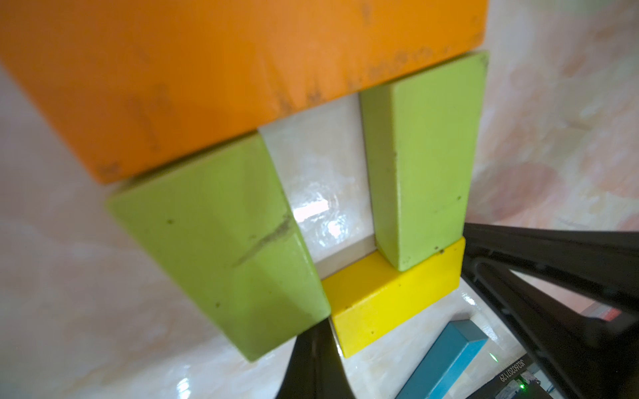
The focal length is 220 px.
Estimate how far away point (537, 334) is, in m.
0.067
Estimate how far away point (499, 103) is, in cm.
8.4
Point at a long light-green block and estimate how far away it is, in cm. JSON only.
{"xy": [422, 111], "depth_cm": 5.4}
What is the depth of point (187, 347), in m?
0.076
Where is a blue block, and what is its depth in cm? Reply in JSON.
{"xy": [453, 351], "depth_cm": 14.7}
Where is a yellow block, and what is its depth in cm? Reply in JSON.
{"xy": [376, 295], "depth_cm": 7.9}
